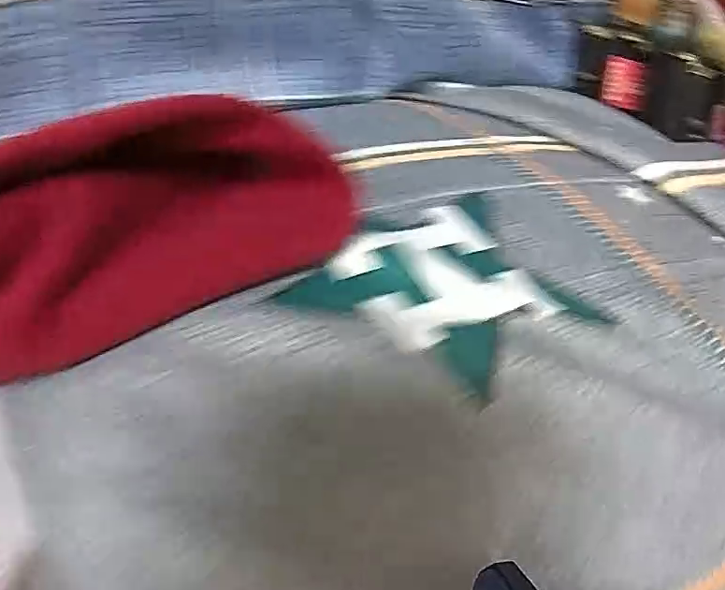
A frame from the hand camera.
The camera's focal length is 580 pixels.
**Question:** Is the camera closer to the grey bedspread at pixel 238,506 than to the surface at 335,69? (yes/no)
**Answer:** yes

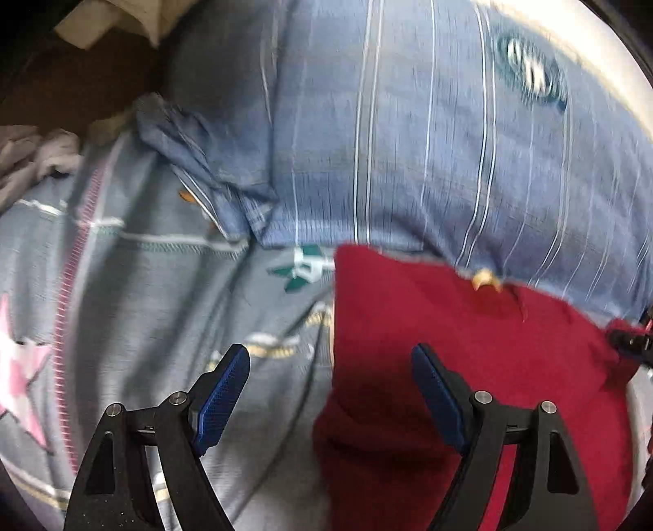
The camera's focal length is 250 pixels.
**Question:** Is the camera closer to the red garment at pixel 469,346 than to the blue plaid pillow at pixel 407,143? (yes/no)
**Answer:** yes

